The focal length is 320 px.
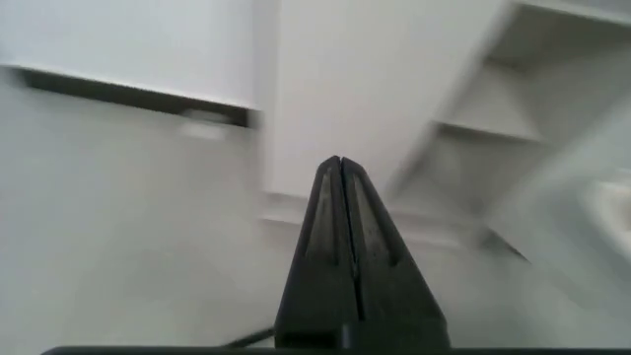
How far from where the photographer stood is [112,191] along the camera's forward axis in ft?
2.165

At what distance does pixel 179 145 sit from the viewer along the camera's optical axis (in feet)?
2.389

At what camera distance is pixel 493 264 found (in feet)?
2.316

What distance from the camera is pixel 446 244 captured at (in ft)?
2.294

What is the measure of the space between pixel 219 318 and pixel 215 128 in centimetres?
41.6

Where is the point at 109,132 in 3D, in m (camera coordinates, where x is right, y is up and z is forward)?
(-0.459, 0.111, 0.717)

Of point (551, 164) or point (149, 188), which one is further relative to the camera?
point (149, 188)

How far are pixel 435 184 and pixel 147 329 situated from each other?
0.594 meters

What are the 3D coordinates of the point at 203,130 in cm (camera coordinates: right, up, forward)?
(-26.0, 12.1, 75.3)

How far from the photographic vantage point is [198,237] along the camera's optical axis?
0.644 metres

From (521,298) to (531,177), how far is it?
12.77 inches

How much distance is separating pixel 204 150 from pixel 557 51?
68.5 cm

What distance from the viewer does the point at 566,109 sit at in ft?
1.515

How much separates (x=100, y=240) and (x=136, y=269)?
0.096 m

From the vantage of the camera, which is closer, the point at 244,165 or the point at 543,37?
the point at 543,37

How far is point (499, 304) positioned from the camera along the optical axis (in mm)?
668

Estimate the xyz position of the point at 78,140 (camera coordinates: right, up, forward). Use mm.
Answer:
(-518, 91, 699)

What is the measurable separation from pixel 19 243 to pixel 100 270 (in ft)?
0.521

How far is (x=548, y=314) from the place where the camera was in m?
0.675

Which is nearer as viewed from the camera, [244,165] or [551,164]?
[551,164]

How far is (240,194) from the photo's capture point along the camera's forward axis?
2.288 ft
